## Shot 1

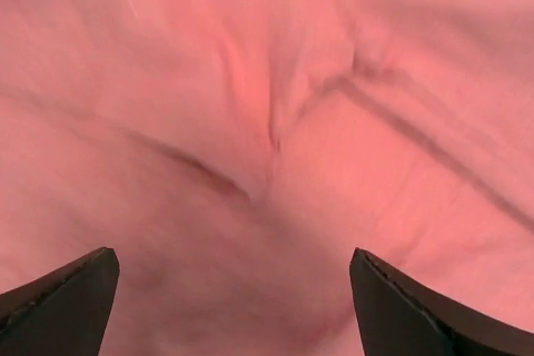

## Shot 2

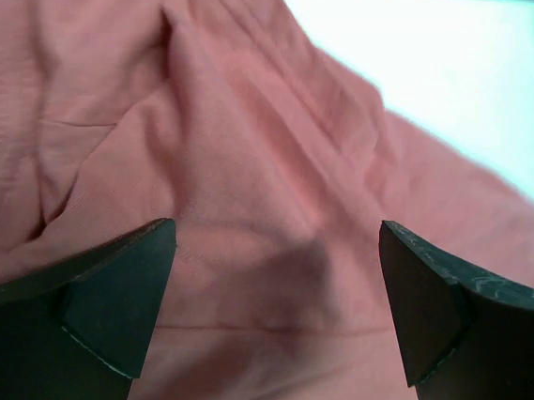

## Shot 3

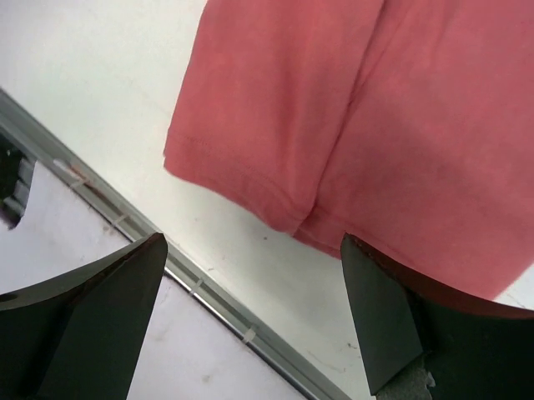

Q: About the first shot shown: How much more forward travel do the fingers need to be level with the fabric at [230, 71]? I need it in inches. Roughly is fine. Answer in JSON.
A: {"result_in": 4}
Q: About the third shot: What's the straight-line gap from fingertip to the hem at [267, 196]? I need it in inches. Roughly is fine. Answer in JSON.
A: {"result_in": 3}
